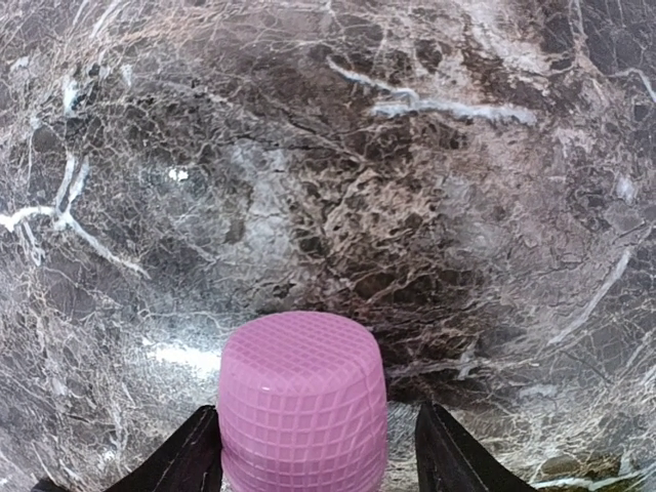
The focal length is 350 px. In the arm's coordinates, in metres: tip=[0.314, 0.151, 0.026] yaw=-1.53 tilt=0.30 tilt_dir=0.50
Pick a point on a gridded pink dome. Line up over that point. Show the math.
Gridded pink dome: at (301, 407)
Going straight down, the gripper lands at: (319, 424)
Offset right in the picture ≈ 0.000 m
Offset up in the picture ≈ 0.024 m
Picture right, in the arm's axes = (cos(yaw), sin(yaw)) = (cos(-1.53), sin(-1.53)) = (0.041, -0.999)
Picture up, in the arm's axes = (-sin(yaw), cos(yaw)) = (0.999, 0.041)
Move = offset right × picture right + offset up × picture up = 0.000 × (0.041, -0.999) + 0.024 × (0.999, 0.041) = (0.024, 0.001) m
Goal = tip + move = (0.314, 0.151) + (0.024, 0.001) = (0.338, 0.152) m
Distance to move = √(0.024² + 0.001²) = 0.024 m
Lined up already (within 0.02 m)? 0.024 ≥ 0.02, so no
